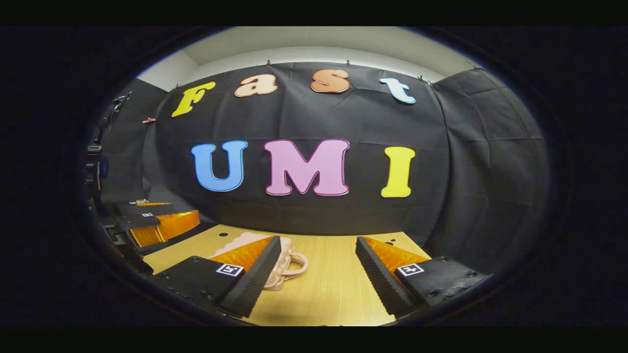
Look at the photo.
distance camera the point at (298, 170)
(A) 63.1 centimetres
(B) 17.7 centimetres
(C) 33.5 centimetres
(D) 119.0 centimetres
(A) 63.1 centimetres

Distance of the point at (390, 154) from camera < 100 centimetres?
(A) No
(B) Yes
(B) Yes

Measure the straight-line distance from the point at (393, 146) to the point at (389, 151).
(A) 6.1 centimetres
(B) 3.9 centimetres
(B) 3.9 centimetres

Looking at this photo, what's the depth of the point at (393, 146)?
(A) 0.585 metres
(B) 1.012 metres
(A) 0.585 metres

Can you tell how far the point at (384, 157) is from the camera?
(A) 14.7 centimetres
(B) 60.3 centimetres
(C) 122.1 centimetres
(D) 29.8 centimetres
(B) 60.3 centimetres

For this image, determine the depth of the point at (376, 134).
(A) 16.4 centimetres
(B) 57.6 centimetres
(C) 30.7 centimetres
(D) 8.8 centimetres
(B) 57.6 centimetres

